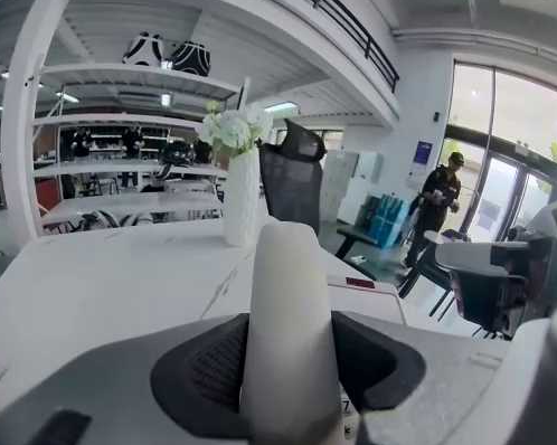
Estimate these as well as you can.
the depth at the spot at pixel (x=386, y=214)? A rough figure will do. 2.4 metres.
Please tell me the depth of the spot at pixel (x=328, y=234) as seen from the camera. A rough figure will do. 3.0 metres.
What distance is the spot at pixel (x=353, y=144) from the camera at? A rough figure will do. 3.7 metres.
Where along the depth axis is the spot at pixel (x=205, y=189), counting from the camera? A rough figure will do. 2.2 metres.
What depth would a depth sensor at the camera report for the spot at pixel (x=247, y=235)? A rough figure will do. 0.3 metres.
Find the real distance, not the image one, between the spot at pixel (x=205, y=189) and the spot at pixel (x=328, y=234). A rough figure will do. 2.2 metres.
